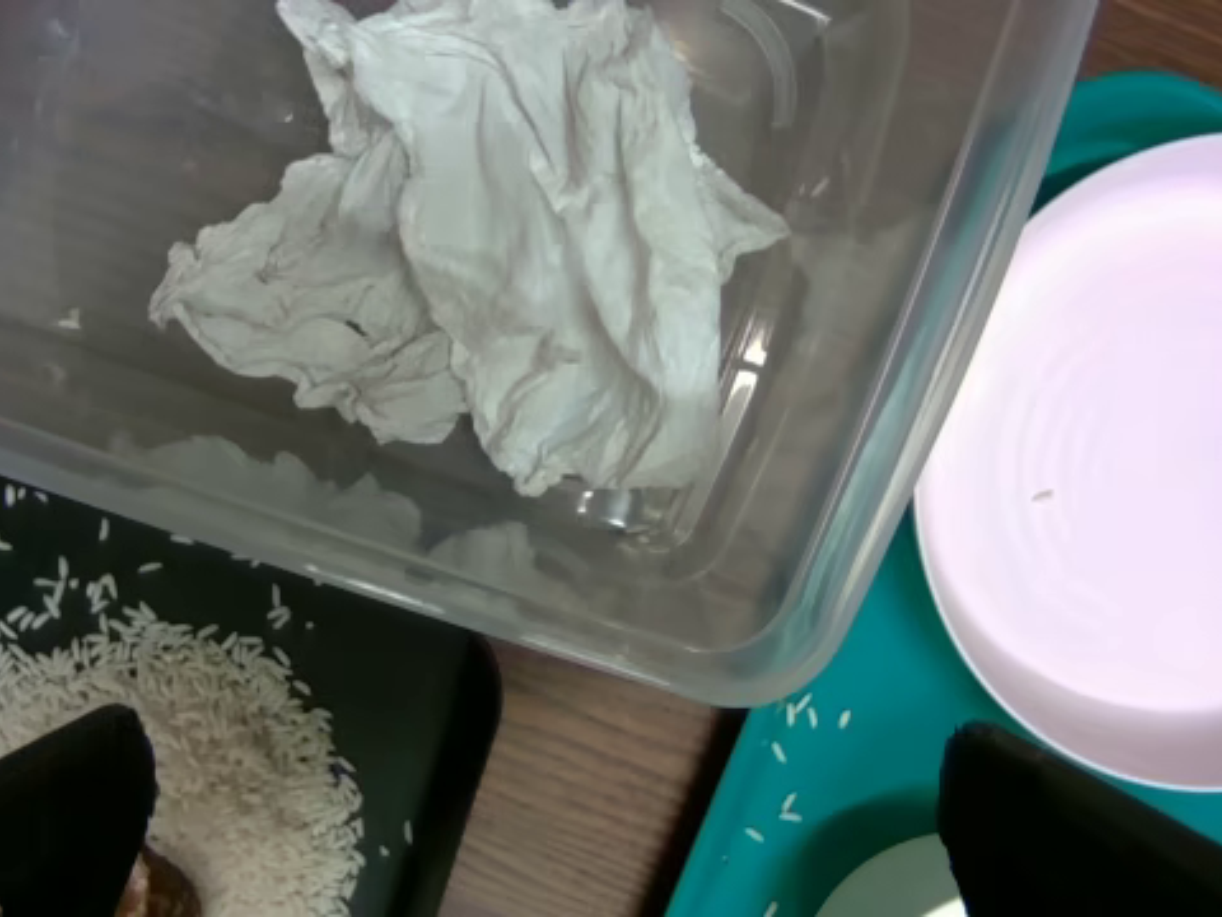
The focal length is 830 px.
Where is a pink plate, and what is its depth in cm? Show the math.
Position in the image: (1139, 495)
Edge pixels: (1139, 156), (1139, 780)
Size in pixels = 780 - 156 = 624 px
True size ~ 18.2 cm
Distance = focal length * true size / size in pixels = 830 * 18.2 / 624 = 24.2 cm
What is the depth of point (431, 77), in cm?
20.6
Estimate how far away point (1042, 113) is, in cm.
13.6
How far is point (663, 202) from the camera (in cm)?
20.8
